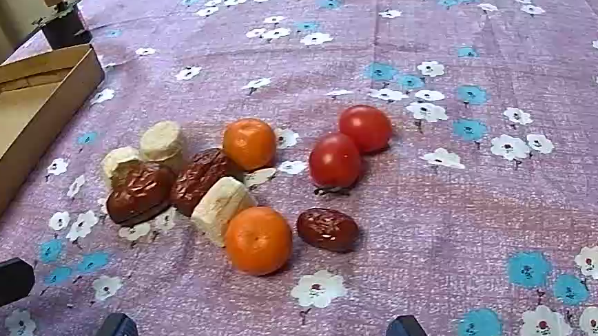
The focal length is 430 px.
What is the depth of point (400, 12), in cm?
36.5
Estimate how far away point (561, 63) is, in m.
0.273
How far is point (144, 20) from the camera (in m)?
0.486
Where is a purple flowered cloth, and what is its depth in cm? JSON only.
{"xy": [568, 202], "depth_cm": 19.7}
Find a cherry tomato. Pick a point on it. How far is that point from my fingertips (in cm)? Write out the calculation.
Where the fingertips would meet: pixel (263, 326), depth ≈ 12.9 cm
Cherry tomato: pixel (365, 124), depth ≈ 24.1 cm
Ahead = object depth - fingertip depth = 24.1 - 12.9 = 11.2 cm
Right of the fingertips ≈ 6.1 cm
Down from the fingertips ≈ -8.6 cm
Total distance = √(ahead² + right² + down²) = √(11.2² + 6.1² + (-8.6)²) = 15.4 cm
